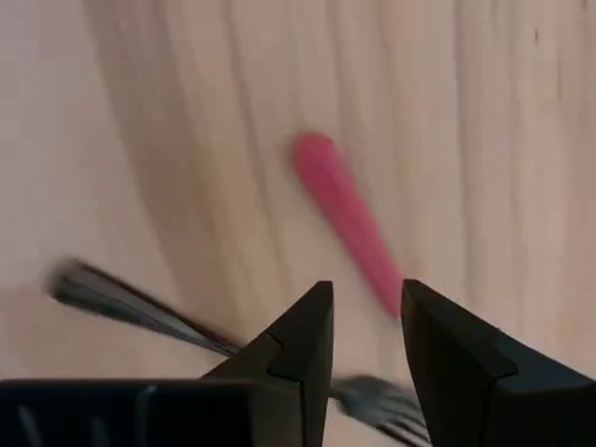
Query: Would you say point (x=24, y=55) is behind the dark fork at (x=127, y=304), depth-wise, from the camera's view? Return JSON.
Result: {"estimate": false}
